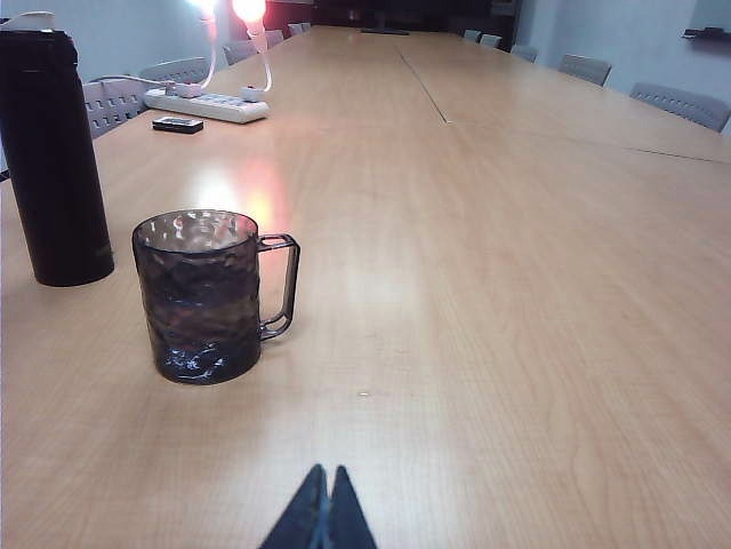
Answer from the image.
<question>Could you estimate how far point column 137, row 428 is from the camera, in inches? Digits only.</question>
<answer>12.1</answer>
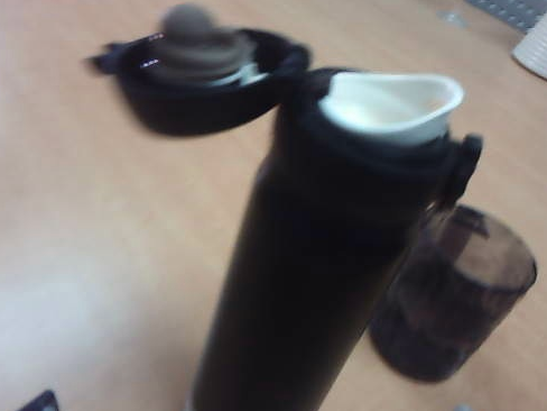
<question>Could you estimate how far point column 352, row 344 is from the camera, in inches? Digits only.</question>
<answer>8.3</answer>
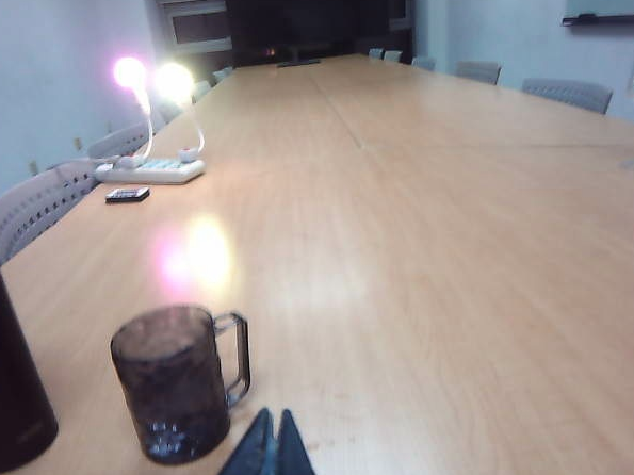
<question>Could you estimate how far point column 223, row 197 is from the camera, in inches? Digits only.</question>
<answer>40.8</answer>
